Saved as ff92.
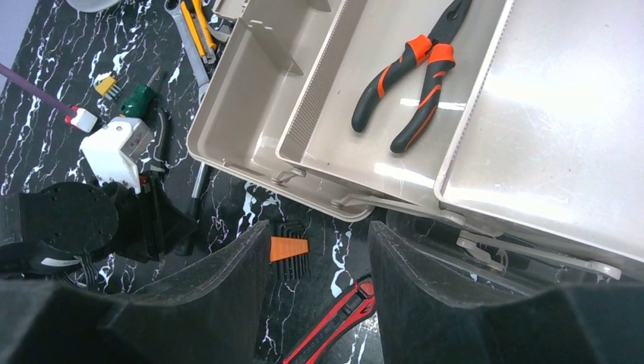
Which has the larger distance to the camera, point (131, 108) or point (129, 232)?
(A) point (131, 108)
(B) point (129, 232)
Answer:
A
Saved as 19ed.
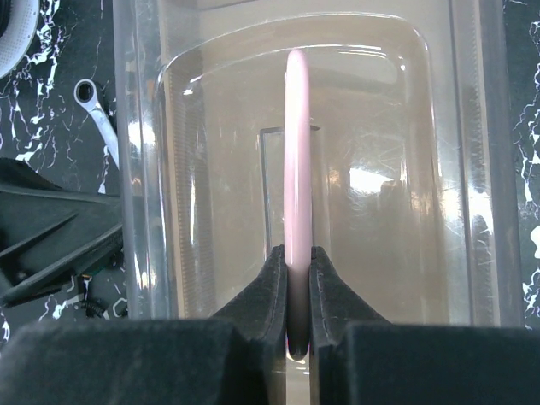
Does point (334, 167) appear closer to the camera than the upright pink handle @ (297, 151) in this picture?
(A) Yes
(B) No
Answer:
B
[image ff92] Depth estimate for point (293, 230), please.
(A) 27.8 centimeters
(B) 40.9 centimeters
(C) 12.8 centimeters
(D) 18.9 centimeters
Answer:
B
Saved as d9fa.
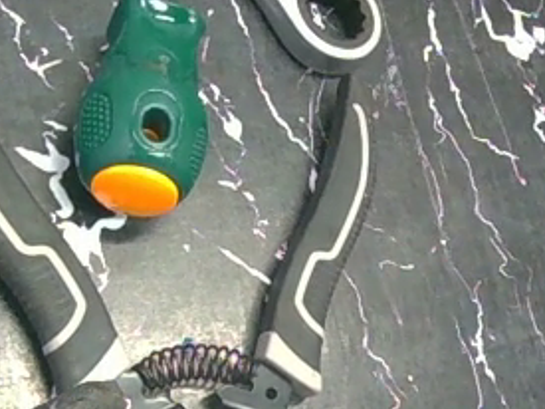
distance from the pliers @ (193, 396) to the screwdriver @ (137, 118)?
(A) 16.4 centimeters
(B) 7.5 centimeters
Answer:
B
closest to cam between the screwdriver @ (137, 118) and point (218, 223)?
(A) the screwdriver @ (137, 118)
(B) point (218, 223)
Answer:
A
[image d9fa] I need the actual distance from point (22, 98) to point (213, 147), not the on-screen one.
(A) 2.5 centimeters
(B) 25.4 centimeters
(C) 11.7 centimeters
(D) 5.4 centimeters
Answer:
D
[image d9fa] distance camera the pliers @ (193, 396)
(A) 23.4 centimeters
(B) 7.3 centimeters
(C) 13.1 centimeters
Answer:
A
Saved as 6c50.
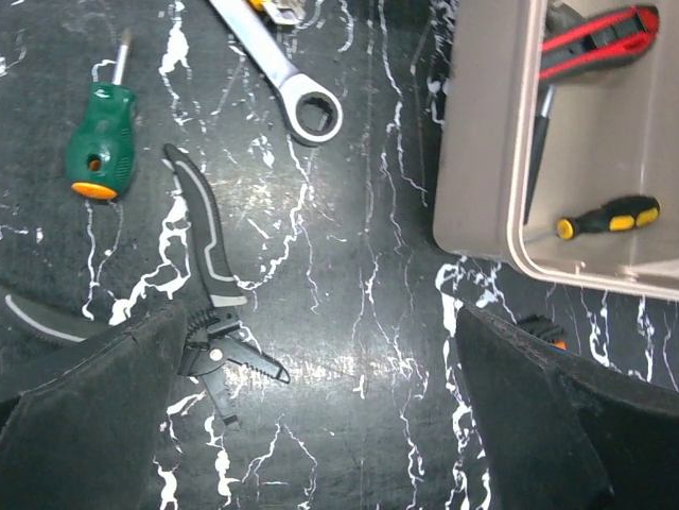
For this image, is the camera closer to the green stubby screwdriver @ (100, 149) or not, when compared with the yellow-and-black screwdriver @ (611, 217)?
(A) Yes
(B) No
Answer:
A
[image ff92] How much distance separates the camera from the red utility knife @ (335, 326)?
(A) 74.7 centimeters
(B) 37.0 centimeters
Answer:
B
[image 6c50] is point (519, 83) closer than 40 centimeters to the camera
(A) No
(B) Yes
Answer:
B
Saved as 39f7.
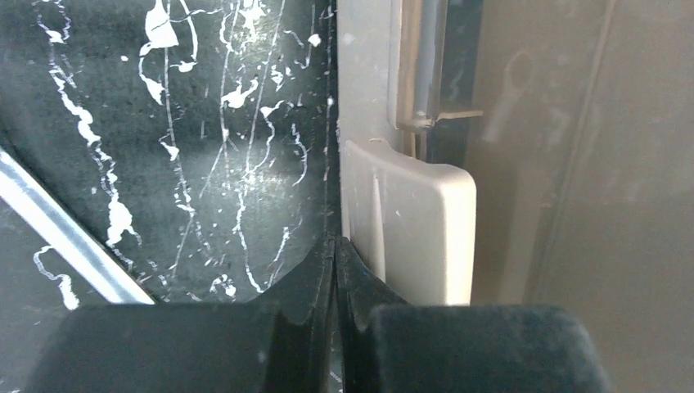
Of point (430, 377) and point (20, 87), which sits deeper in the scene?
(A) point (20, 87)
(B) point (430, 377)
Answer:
A
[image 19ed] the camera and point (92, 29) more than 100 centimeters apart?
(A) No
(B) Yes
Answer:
A
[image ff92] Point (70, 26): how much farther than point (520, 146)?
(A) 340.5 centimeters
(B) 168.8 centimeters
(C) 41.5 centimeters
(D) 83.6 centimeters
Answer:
C
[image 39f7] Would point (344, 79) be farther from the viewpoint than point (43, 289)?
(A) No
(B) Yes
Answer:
A
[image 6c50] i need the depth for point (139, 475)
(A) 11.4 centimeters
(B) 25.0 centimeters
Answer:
A
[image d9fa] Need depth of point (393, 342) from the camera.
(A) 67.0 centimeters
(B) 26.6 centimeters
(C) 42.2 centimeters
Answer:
B
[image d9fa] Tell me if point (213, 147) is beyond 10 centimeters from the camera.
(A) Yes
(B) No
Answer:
A
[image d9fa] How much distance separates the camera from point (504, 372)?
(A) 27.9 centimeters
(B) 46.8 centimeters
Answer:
A
